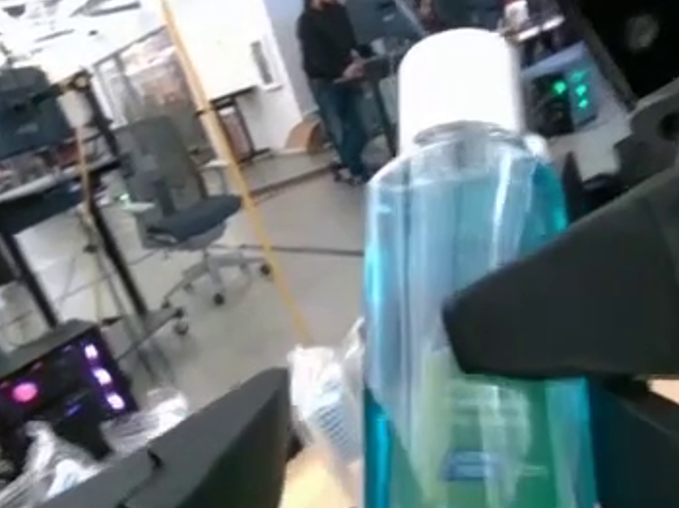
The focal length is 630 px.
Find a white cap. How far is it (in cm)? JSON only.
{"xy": [462, 66], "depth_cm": 11.0}
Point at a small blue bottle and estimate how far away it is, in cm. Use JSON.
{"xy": [478, 458], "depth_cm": 8.7}
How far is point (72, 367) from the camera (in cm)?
233.4
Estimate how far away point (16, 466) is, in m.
2.237
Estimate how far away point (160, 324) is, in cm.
327.2
